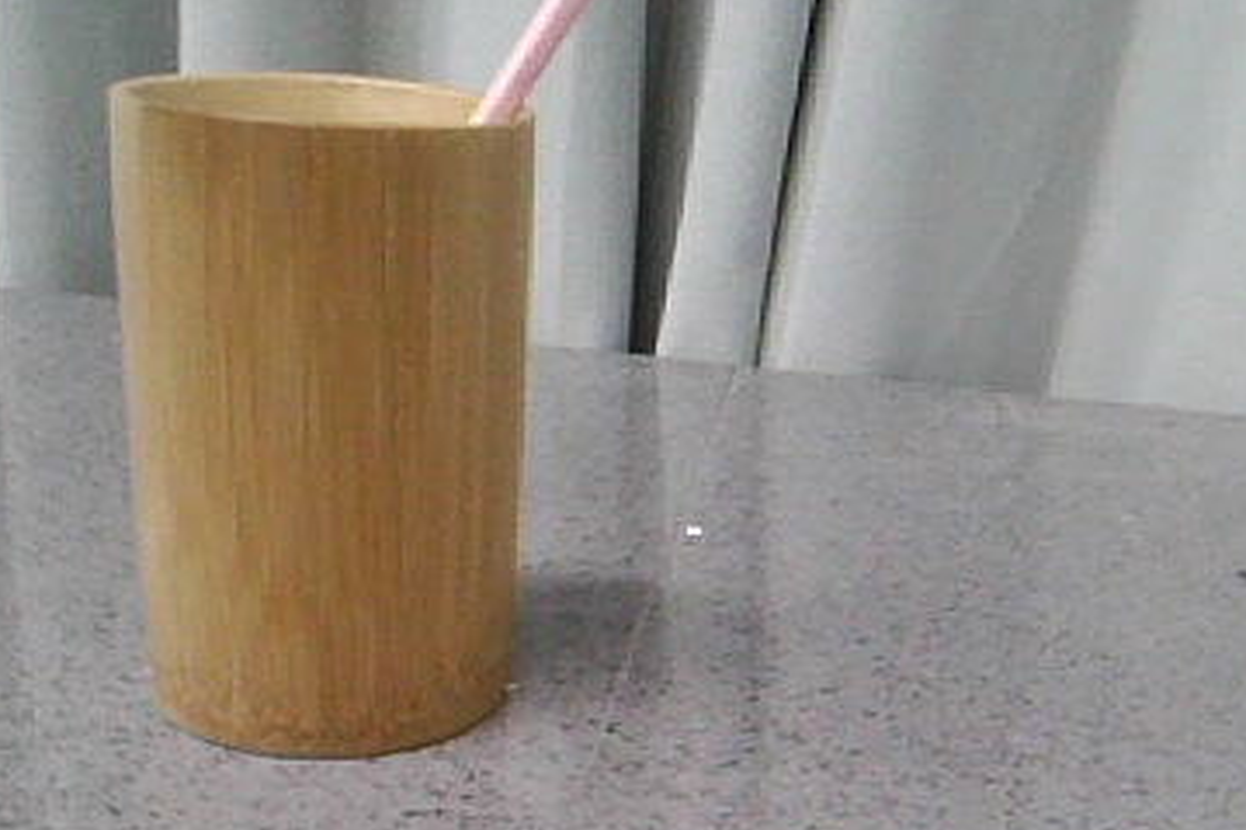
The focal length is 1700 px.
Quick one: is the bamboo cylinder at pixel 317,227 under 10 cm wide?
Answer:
Yes
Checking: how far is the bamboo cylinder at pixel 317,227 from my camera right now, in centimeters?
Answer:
31.2 cm
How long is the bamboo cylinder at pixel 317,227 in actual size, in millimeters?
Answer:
147 mm
